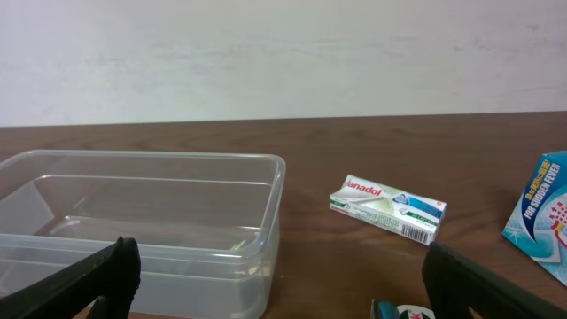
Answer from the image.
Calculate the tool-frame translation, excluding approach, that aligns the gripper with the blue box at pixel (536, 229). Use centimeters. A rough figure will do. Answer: right: 24; down: 10
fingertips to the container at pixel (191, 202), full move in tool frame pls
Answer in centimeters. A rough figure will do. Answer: left: 11; down: 12; forward: 21
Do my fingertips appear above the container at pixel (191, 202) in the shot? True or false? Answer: False
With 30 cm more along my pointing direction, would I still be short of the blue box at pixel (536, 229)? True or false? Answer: False
